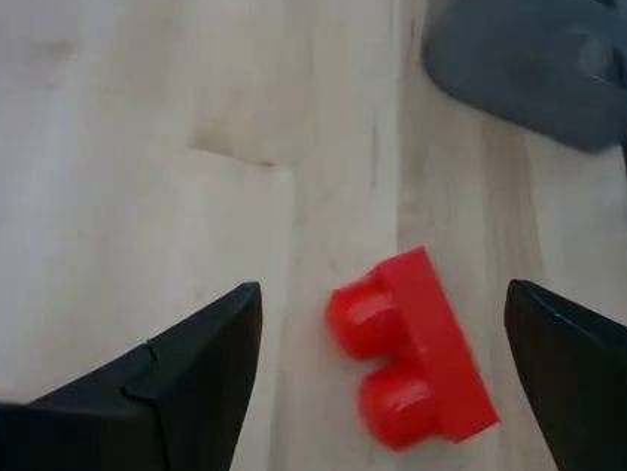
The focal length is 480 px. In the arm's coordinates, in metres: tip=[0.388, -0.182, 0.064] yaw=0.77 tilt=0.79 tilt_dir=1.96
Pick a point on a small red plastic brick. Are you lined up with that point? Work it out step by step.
Small red plastic brick: pixel (390, 318)
Spot straight below the gripper: (300, 340)
Error right in the image ~ 0.023 m
Error up in the image ~ 0.005 m
Image right, in the arm's axes = (cos(yaw), sin(yaw)) = (cos(0.77), sin(0.77)) = (0.718, 0.696)
Image up, in the arm's axes = (-sin(yaw), cos(yaw)) = (-0.696, 0.718)
Move = error right * image right + error up * image up = 0.023 * (0.718, 0.696) + 0.005 * (-0.696, 0.718) = (0.013, 0.020) m
Goal = tip + move = (0.388, -0.182) + (0.013, 0.020) = (0.401, -0.162) m
Distance to move = sqrt(0.013**2 + 0.020**2) = 0.024 m
Lined up (within 0.02 m)? 0.024 >= 0.02, so no
